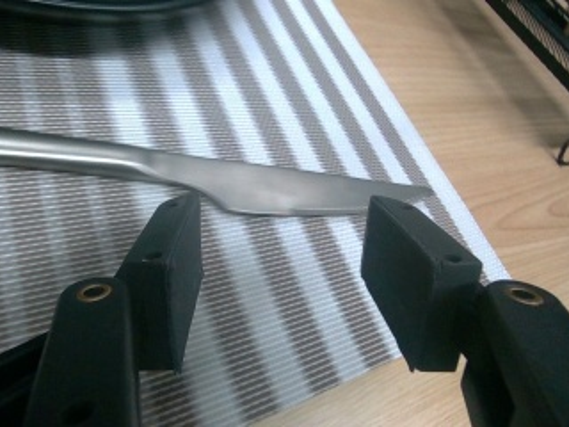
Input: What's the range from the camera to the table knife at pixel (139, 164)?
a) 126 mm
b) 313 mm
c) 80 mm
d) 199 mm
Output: a)
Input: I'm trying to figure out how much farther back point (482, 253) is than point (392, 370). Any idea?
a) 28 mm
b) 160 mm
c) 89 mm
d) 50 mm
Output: d)
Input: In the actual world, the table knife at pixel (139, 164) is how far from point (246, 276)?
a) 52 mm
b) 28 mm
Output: a)
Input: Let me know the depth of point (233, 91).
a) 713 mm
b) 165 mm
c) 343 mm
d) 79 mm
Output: b)
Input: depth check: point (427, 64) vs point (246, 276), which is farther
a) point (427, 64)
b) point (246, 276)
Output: a)
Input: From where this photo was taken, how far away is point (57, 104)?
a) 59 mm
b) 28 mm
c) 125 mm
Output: c)
